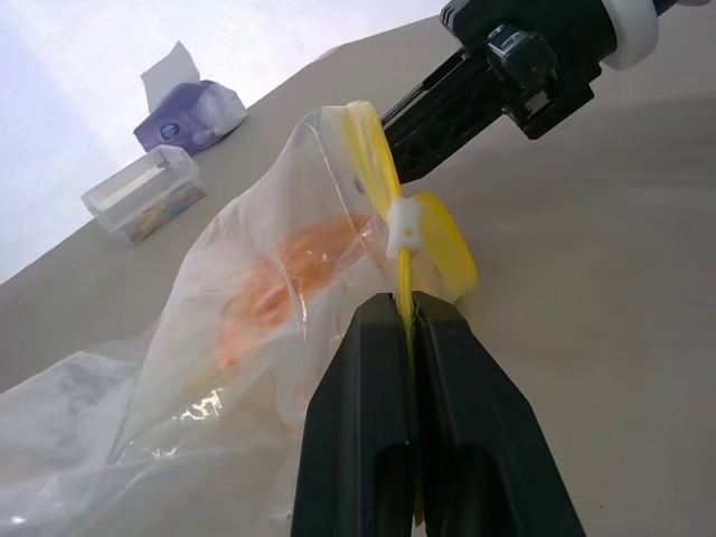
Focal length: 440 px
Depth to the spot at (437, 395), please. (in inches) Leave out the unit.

2.6

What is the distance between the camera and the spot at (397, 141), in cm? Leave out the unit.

17.5

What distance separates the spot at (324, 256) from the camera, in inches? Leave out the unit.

5.9

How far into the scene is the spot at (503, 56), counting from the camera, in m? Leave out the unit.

0.145

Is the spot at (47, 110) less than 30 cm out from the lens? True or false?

False

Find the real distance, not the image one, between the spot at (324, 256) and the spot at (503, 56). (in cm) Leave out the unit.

9.0

